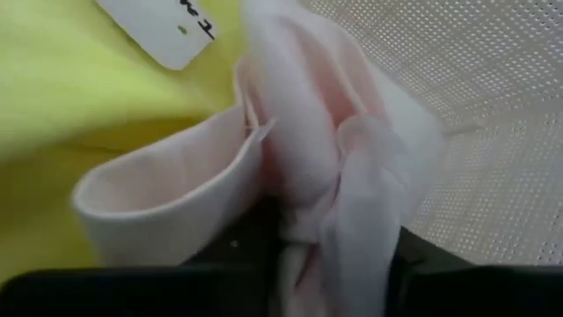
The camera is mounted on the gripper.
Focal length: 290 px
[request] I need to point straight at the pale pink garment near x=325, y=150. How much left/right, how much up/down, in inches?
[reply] Move the gripper 0.1 in to the right and 1.1 in up.
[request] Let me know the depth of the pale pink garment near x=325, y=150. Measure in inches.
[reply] Roughly 3.5 in.
